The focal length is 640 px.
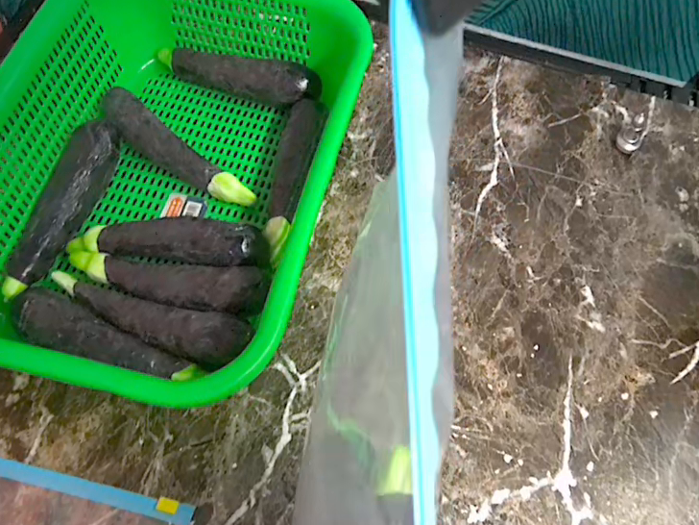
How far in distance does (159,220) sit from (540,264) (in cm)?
32.7

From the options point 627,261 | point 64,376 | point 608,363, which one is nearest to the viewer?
point 64,376

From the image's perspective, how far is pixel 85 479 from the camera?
48.8cm

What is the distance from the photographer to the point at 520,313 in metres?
0.548

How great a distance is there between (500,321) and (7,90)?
42.5 centimetres

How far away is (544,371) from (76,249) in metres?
0.394

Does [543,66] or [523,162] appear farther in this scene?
[543,66]

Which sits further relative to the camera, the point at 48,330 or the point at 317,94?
the point at 317,94

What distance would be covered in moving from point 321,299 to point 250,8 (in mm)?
266

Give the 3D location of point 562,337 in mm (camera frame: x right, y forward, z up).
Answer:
(186, 536, -61)

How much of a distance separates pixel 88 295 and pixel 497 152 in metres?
0.385

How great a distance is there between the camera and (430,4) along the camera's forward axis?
0.114 metres

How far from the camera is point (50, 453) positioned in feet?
1.638

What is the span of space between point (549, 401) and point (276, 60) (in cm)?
39.8

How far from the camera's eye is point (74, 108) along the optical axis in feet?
2.029

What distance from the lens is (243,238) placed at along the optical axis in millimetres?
537

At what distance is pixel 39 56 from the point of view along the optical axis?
575 millimetres

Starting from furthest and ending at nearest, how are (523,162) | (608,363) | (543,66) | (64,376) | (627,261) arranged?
(543,66)
(523,162)
(627,261)
(608,363)
(64,376)

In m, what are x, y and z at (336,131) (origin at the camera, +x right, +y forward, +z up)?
(-0.006, 0.526, 0.095)

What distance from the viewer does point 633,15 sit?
70.5cm

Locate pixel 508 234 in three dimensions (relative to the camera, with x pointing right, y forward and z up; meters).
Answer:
(0.151, 0.589, 0.024)

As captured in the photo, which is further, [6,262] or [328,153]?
[6,262]

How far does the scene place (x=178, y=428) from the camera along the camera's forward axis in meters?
0.505
